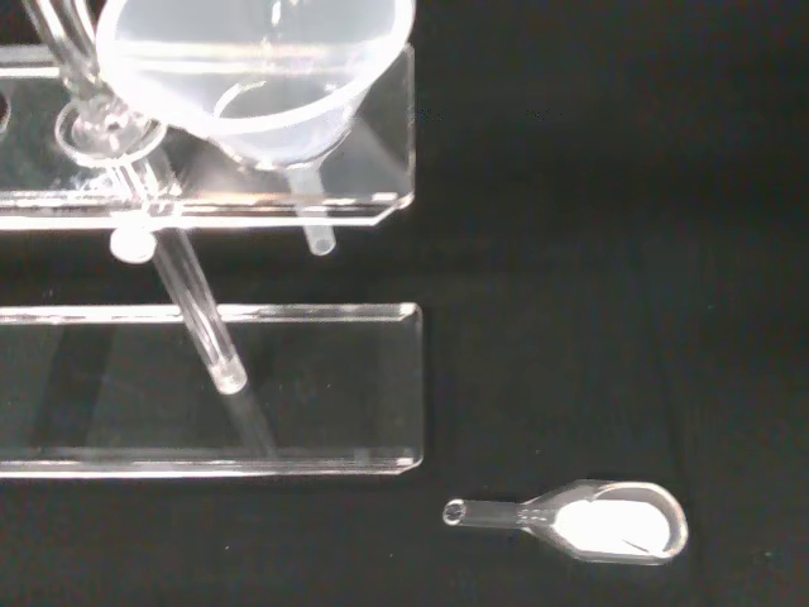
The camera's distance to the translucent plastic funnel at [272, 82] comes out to 245 mm.
